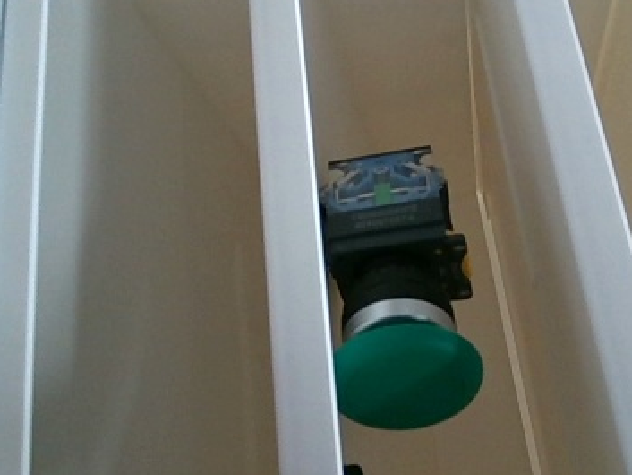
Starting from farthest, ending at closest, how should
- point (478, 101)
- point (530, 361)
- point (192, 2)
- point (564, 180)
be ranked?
point (478, 101)
point (192, 2)
point (530, 361)
point (564, 180)

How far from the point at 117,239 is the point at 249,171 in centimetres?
14.1

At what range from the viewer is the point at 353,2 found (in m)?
0.269

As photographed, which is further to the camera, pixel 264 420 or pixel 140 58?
pixel 264 420

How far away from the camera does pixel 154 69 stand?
266mm

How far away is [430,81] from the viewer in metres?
0.316

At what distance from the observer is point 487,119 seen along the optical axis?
0.843ft

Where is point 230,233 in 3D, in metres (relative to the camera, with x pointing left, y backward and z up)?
(0.037, -0.309, 0.002)

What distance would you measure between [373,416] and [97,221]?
0.098 meters

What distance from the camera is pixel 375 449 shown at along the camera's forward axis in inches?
12.92

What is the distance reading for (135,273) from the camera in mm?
223

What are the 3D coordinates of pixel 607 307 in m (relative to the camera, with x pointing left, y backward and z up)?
(-0.058, -0.134, -0.014)

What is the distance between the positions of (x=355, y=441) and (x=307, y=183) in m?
0.203

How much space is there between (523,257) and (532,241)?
2.1cm

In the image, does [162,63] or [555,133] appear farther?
[162,63]

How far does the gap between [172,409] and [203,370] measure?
28 mm

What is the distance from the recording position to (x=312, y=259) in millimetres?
145

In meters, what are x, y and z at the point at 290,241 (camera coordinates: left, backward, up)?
(0.005, -0.147, -0.001)

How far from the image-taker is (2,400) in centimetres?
15.5

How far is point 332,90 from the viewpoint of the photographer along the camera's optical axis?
0.943 ft

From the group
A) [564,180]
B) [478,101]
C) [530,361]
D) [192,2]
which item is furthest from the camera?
[478,101]

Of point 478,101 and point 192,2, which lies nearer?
point 192,2

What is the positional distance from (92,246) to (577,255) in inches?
5.16
